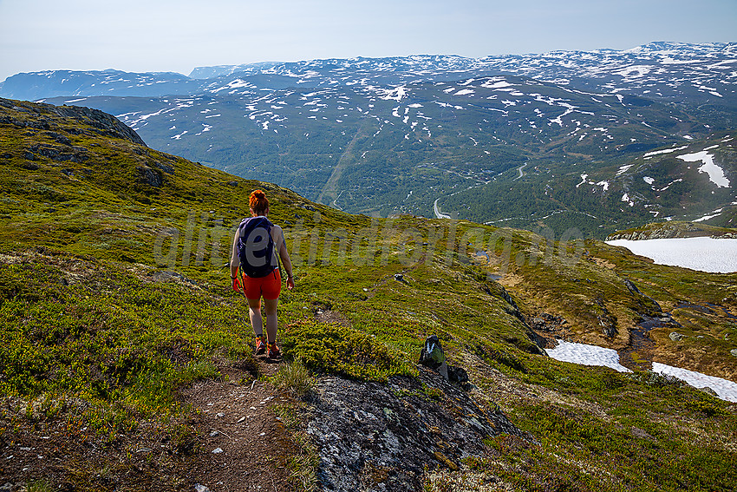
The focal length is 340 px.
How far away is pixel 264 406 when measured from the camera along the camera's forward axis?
9.06 metres

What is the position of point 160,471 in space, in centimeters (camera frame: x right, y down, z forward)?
(-409, 444, 675)

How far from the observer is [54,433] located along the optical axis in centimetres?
667

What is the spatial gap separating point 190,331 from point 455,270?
190 ft

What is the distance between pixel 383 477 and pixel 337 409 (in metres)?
2.14

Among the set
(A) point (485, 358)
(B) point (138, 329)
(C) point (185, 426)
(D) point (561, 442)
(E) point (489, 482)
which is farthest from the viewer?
(A) point (485, 358)

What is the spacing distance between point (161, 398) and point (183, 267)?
2831 centimetres

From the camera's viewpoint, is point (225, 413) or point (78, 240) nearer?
point (225, 413)

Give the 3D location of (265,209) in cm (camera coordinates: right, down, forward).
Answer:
(-327, -116, 1091)

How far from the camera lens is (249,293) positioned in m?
10.8

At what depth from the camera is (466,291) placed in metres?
54.1

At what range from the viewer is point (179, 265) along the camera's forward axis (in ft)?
113

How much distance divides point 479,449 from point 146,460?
9884 mm

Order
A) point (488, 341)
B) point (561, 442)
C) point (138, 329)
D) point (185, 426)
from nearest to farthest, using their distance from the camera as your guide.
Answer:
point (185, 426)
point (138, 329)
point (561, 442)
point (488, 341)

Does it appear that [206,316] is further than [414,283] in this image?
No

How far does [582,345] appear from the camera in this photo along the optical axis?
1989 inches

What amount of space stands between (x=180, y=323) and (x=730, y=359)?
7081cm

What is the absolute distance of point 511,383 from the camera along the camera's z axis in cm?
2178

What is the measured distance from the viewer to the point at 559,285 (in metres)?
74.8

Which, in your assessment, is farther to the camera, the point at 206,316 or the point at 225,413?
the point at 206,316

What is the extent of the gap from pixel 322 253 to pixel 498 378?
4267 centimetres

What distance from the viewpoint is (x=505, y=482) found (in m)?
10.1

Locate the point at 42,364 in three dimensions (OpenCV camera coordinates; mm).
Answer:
(-8493, 3090, 8914)
